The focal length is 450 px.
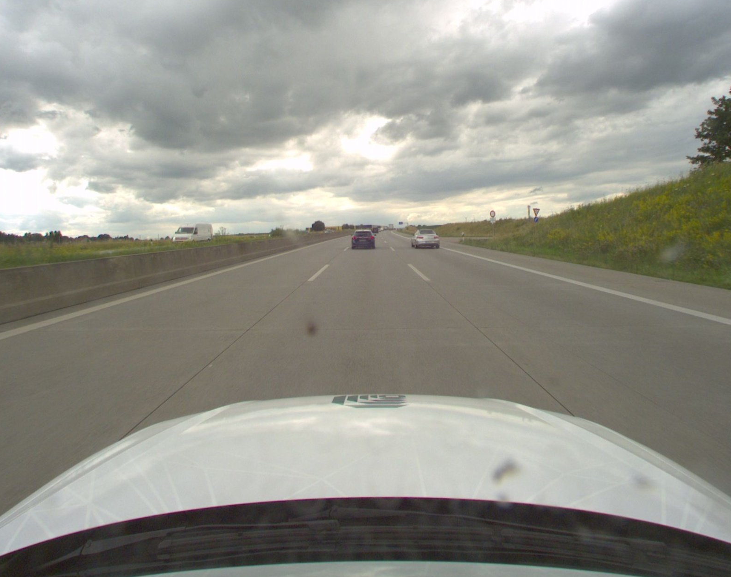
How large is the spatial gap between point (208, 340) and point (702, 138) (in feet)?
114

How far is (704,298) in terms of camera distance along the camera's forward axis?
9336 millimetres

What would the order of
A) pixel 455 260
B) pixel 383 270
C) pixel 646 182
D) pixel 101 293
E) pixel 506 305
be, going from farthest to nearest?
pixel 646 182 > pixel 455 260 > pixel 383 270 > pixel 101 293 > pixel 506 305

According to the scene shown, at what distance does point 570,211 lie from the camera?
3322cm

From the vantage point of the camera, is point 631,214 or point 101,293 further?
point 631,214

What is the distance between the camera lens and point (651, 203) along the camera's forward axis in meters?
25.0

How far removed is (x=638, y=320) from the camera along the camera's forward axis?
7304 mm

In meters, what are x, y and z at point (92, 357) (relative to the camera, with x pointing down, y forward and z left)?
(0.81, 5.65, 3.35)

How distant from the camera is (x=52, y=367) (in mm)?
5241

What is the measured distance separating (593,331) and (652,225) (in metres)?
19.0

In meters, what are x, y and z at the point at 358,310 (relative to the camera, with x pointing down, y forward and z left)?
(0.38, 8.56, 0.15)

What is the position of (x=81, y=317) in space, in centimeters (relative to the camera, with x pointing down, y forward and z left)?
(50, 821, 513)

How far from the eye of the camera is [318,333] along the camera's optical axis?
6726 mm

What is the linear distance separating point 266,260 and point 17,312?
48.9 feet

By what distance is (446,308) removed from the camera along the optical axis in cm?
872

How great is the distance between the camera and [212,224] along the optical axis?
53.0m

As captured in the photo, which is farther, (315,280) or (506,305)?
(315,280)

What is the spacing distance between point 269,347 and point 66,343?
287 cm

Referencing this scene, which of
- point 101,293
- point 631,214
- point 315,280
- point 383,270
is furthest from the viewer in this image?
point 631,214

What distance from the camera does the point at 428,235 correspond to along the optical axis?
3131cm

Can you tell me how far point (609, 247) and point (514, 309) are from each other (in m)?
16.9

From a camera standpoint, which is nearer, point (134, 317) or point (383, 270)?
point (134, 317)

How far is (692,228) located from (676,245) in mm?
1336
